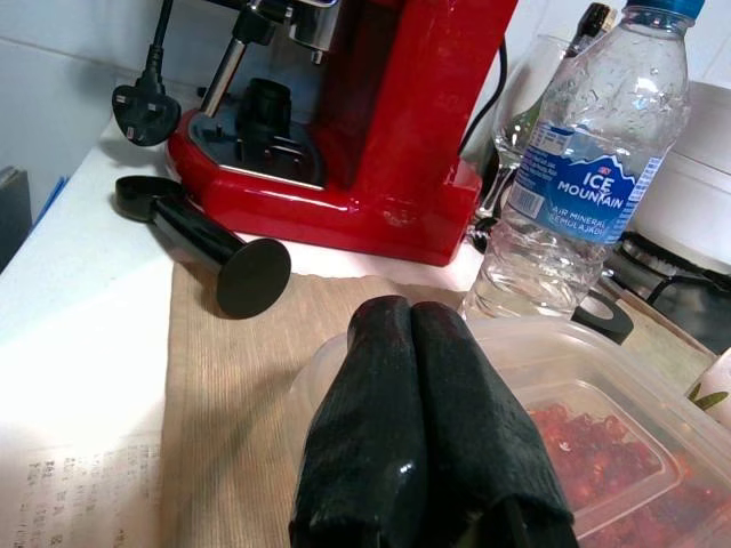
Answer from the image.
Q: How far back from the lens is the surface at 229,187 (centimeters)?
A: 31.8
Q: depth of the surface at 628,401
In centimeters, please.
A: 20.5
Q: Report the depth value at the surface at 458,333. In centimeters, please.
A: 8.2
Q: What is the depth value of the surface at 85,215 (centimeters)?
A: 29.7
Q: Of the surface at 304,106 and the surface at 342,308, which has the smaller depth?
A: surface at 342,308
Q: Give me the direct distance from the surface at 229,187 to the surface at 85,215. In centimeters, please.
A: 9.2
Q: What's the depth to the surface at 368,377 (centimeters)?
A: 6.7
